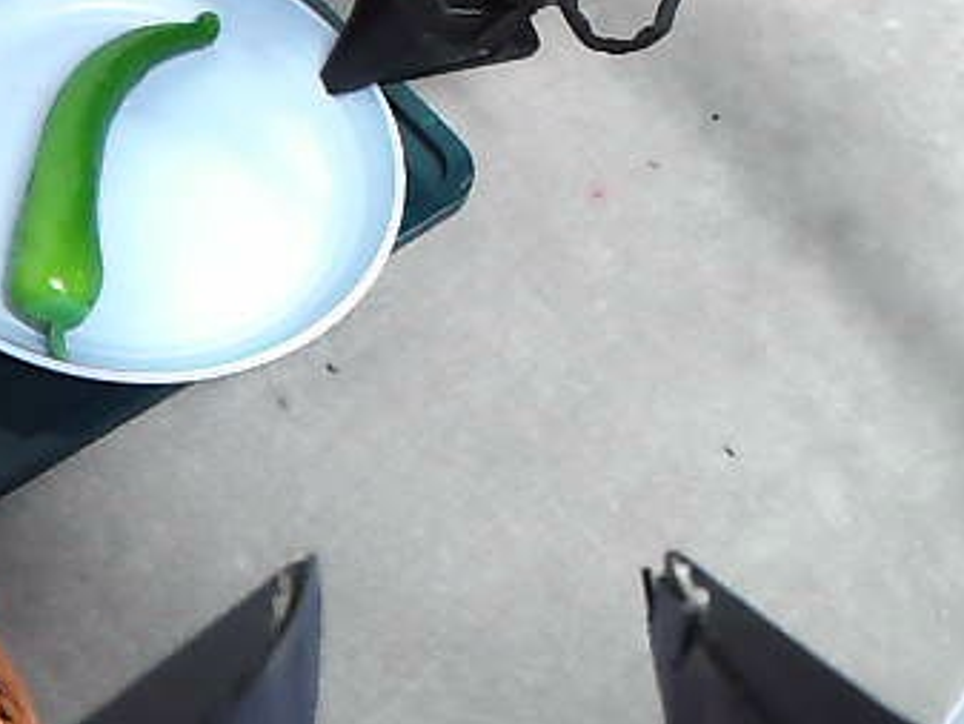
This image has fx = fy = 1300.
Which of the plate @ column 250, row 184 and the green pepper @ column 52, row 276 sits nearer to my fingertips? the green pepper
